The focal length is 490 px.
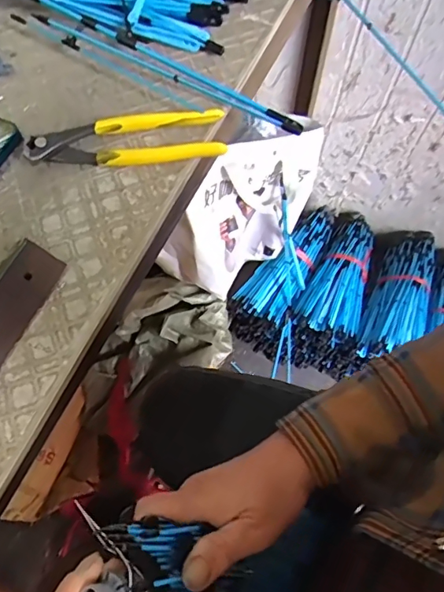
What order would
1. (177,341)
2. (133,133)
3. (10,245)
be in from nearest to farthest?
(10,245), (133,133), (177,341)

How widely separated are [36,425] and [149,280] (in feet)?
2.236

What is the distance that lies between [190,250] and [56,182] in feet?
1.463

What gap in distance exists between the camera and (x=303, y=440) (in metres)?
0.326

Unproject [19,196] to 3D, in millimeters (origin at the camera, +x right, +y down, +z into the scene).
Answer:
(-167, -81, 397)

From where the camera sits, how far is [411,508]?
0.310 metres

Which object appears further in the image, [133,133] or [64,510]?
[64,510]

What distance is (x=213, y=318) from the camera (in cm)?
95.7

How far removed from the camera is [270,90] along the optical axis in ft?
2.914

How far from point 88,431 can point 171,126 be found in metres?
0.771

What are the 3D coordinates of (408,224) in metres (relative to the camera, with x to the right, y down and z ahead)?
(0.382, -0.146, 1.020)

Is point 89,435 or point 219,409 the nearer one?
point 219,409

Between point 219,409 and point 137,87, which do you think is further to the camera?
point 219,409

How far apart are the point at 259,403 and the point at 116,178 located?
0.272 meters

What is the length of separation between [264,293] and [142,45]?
23.37 inches

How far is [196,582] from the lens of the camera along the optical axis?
0.265 m

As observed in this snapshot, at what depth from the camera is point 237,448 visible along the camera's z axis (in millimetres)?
530

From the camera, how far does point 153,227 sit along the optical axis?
0.386 metres

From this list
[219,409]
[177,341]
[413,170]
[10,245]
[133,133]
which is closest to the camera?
[10,245]

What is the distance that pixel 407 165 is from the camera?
0.895 meters

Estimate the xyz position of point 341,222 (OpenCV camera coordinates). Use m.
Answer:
(0.267, -0.165, 1.108)

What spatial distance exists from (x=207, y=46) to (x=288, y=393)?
347 mm

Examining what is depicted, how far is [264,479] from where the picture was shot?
310 millimetres
